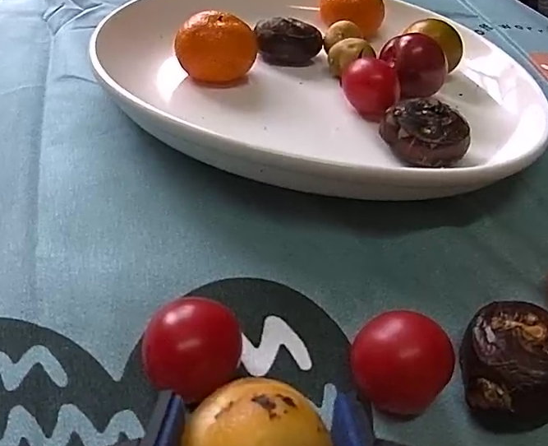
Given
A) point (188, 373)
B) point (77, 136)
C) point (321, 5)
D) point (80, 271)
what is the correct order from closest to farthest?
point (188, 373)
point (80, 271)
point (77, 136)
point (321, 5)

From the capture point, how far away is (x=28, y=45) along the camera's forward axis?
11.55 inches

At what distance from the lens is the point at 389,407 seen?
134mm

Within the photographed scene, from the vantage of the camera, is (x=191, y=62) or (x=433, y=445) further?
(x=191, y=62)

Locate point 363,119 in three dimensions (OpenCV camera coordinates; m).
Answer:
(0.046, -0.054, 0.256)

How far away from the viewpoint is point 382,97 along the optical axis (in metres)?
0.244

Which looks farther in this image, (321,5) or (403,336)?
(321,5)

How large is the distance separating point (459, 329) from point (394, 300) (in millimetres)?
26

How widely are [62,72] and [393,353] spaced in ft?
0.801

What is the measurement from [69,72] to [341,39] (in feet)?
0.532

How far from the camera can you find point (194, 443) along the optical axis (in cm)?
10.4

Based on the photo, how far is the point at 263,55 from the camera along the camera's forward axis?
0.962ft

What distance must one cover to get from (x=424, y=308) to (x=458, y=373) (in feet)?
0.092

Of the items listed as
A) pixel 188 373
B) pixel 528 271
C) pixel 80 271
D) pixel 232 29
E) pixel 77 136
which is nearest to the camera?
pixel 188 373

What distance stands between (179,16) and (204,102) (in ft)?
0.327

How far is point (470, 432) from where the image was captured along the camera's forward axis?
0.138 metres

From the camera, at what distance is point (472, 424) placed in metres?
0.140

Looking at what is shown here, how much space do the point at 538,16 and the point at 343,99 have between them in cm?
37.2

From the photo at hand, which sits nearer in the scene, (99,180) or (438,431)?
(438,431)

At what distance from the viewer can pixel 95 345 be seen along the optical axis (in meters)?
0.147

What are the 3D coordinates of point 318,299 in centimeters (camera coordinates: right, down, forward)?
(1.5, 2.6, 17.1)

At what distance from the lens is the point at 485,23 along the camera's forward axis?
0.406 m

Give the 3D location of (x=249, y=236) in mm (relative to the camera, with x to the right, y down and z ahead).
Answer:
(-9, 5, 190)
